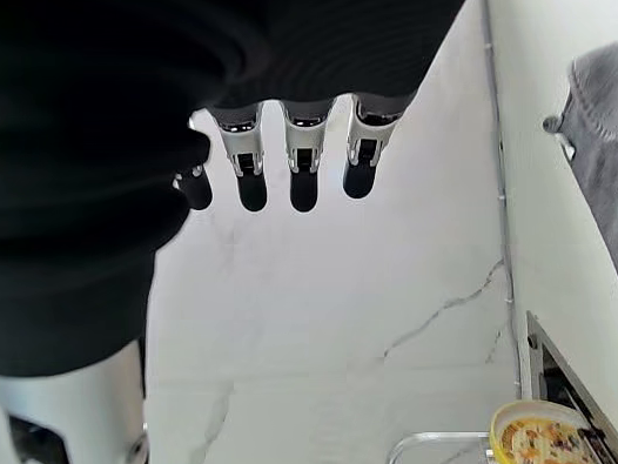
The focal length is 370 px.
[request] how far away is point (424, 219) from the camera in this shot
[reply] 76.7 centimeters
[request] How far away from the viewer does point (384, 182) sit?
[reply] 76.2 centimeters
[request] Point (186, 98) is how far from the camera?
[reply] 6.3 centimeters
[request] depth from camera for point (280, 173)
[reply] 77.2 centimeters
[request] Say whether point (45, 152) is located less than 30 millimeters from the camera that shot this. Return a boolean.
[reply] false
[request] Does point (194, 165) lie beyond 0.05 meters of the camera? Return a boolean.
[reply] true
